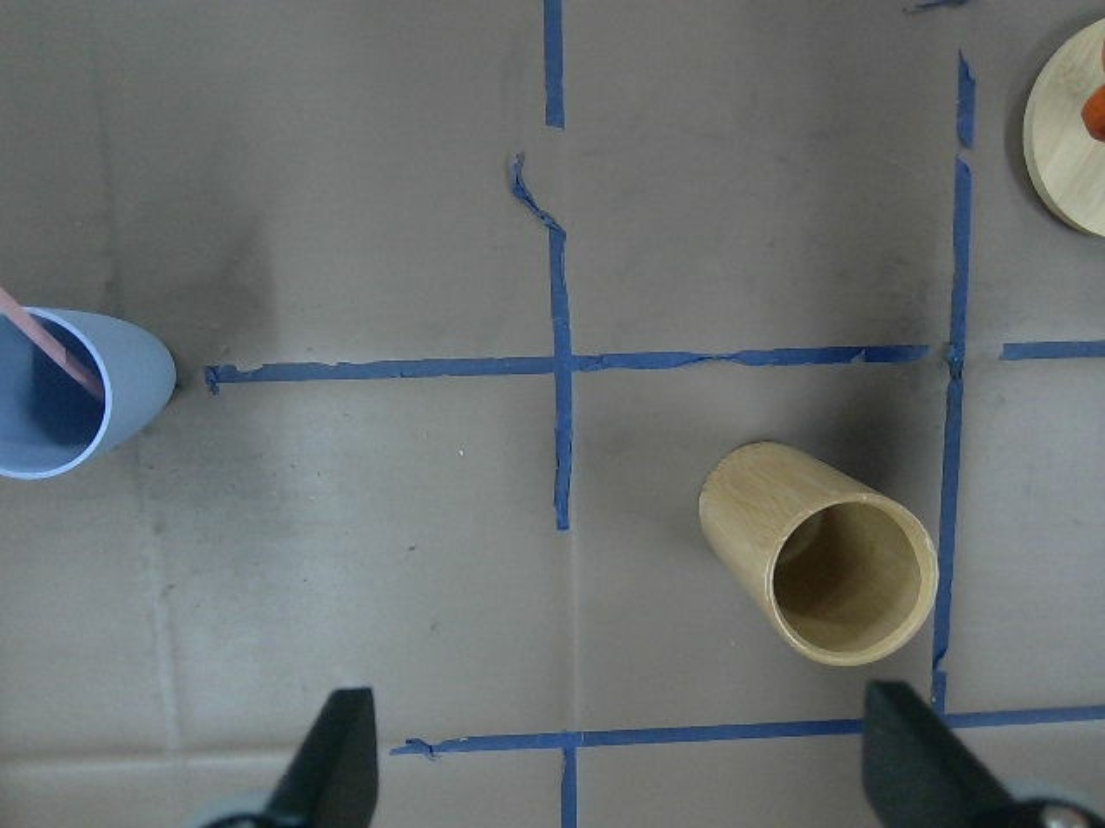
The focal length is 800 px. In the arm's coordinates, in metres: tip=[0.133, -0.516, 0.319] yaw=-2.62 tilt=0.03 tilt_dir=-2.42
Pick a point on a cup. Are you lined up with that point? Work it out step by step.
Cup: pixel (68, 392)
Where the gripper would land: (560, 464)
Offset right in the image ≈ -0.273 m
Offset up in the image ≈ 0.052 m
Image right, in the arm's axes = (cos(yaw), sin(yaw)) = (cos(-2.62), sin(-2.62)) = (-0.867, -0.498)
Image up, in the arm's axes = (-sin(yaw), cos(yaw)) = (0.498, -0.867)
Move = offset right · image right + offset up · image up = -0.273 · (-0.867, -0.498) + 0.052 · (0.498, -0.867) = (0.263, 0.091) m
Target = tip + move = (0.133, -0.516) + (0.263, 0.091) = (0.396, -0.425) m
Distance to move = √(0.263² + 0.091²) = 0.278 m
Lined up (within 0.02 m)? 0.278 ≥ 0.02, so no
